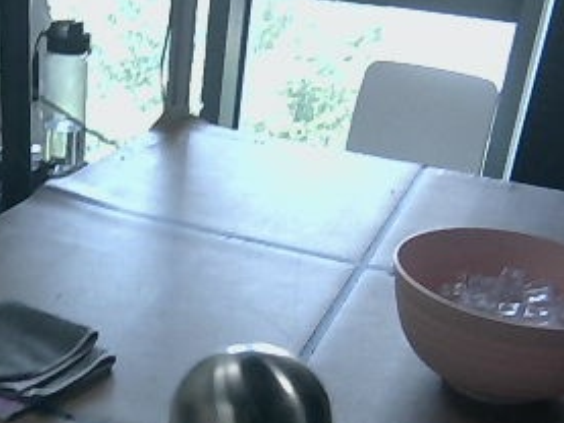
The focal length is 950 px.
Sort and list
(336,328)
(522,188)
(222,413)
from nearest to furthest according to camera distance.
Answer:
(222,413) → (336,328) → (522,188)

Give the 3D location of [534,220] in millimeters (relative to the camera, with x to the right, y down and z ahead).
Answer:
(263, 11, 1028)

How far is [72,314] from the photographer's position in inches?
27.81

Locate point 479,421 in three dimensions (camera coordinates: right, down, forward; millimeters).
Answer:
(139, 150, 677)

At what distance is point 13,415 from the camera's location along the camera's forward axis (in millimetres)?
586

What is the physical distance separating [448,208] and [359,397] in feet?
1.27

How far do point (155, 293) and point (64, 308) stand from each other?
0.08 metres

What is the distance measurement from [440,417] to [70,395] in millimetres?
260

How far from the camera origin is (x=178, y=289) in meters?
0.77

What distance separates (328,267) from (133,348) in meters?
0.23

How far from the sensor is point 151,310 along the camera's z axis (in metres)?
0.73

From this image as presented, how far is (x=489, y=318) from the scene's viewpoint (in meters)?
0.63

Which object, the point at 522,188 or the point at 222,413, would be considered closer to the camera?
the point at 222,413

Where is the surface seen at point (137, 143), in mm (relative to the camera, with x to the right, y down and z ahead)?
(-158, -74, 1033)

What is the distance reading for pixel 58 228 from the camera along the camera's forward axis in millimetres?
827

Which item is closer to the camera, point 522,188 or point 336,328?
point 336,328

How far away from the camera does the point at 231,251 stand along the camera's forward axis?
0.85 meters

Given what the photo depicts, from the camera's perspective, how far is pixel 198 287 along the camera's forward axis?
77.6 centimetres

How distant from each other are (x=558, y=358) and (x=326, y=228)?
1.067ft

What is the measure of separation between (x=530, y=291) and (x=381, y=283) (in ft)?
0.47

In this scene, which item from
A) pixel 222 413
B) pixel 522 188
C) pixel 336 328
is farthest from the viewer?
pixel 522 188

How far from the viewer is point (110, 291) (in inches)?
29.29
